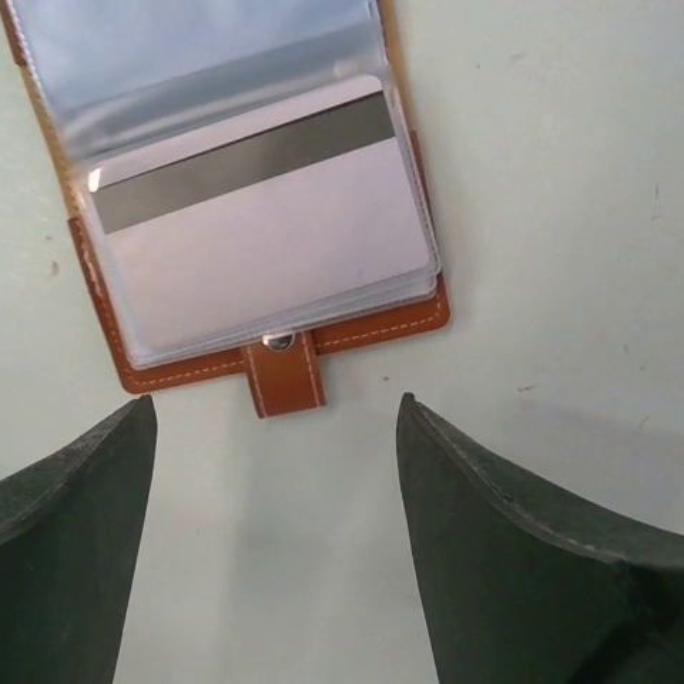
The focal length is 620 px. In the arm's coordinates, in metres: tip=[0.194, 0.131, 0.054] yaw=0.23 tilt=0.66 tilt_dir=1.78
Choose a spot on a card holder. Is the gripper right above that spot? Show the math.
Card holder: pixel (272, 355)
Spot straight below the gripper: (272, 372)
Error right in the picture ≈ 0.000 m
Error up in the picture ≈ 0.005 m
Picture right, in the arm's axes = (cos(yaw), sin(yaw)) = (cos(0.23), sin(0.23)) = (0.974, 0.228)
Picture up, in the arm's axes = (-sin(yaw), cos(yaw)) = (-0.228, 0.974)
Move = error right · picture right + error up · picture up = 0.000 · (0.974, 0.228) + 0.005 · (-0.228, 0.974) = (-0.001, 0.005) m
New position = tip + move = (0.194, 0.131) + (-0.001, 0.005) = (0.193, 0.136) m
Distance to move = √((-0.001)² + 0.005²) = 0.005 m
Lined up (within 0.02 m)? 0.005 < 0.02, so yes
